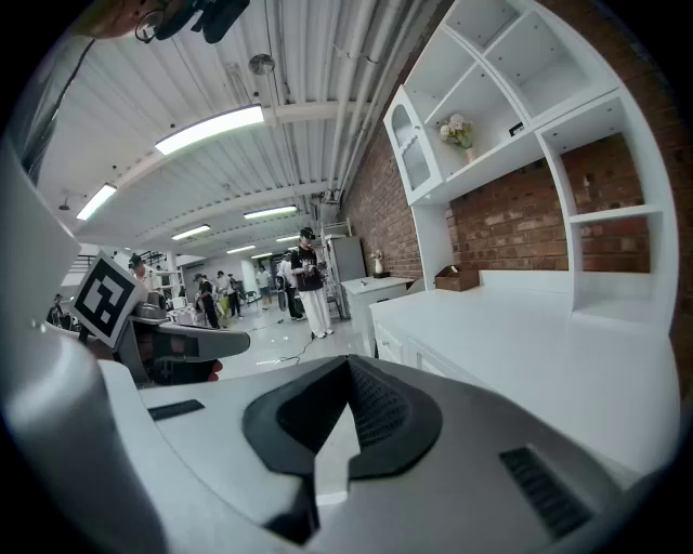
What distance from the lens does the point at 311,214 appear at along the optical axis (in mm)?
4280

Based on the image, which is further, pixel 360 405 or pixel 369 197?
pixel 369 197

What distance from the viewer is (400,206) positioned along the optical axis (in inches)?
59.73

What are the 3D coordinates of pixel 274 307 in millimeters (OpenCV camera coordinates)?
(-1974, 844, 4088)

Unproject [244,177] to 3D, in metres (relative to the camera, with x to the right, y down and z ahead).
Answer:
(-1.912, -1.798, 2.429)

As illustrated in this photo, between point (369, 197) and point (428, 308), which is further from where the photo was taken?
point (369, 197)

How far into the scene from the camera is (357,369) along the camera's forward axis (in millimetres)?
91

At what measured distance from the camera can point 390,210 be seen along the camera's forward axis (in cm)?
172.7

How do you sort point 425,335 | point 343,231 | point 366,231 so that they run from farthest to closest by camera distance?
point 343,231 > point 366,231 > point 425,335

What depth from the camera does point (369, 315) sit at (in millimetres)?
1430

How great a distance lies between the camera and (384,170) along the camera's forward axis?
1.62 meters

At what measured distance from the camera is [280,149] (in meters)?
2.03

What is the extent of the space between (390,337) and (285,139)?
8.883ft

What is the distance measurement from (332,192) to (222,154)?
2.12 m

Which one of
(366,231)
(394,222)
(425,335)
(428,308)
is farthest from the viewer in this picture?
(366,231)

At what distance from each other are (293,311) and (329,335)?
4.170 ft

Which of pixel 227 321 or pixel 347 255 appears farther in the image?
pixel 227 321

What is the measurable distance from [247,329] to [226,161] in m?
3.14

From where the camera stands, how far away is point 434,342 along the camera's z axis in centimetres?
37.2

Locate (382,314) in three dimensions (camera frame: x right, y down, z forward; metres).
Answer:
(0.145, 0.163, 0.679)

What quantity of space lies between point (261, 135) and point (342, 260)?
2292 mm

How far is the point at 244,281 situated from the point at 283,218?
80.87 inches

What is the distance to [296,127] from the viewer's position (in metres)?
1.67
